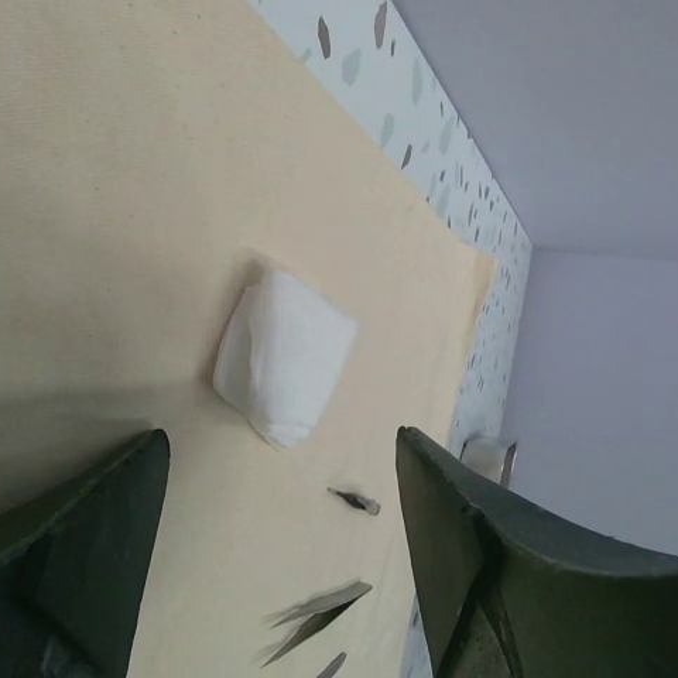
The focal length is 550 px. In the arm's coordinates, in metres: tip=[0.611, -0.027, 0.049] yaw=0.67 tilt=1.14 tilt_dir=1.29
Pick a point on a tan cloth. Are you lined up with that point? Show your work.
Tan cloth: at (79, 173)
Where the gripper would land if lowered straight down: (196, 412)
Offset right in the image: about -0.034 m
Offset up in the image: about 0.067 m
Image right, in the arm's axes = (cos(yaw), sin(yaw)) = (cos(0.67), sin(0.67)) = (0.784, 0.621)
Image up, in the arm's axes = (-sin(yaw), cos(yaw)) = (-0.621, 0.784)
Move = offset right * image right + offset up * image up = -0.034 * (0.784, 0.621) + 0.067 * (-0.621, 0.784) = (-0.068, 0.031) m
Target = tip + move = (0.611, -0.027) + (-0.068, 0.031) = (0.543, 0.004) m
Length of the move = sqrt((-0.068)^2 + 0.031^2) = 0.075 m
Lined up (within 0.02 m)? 0.075 >= 0.02, so no
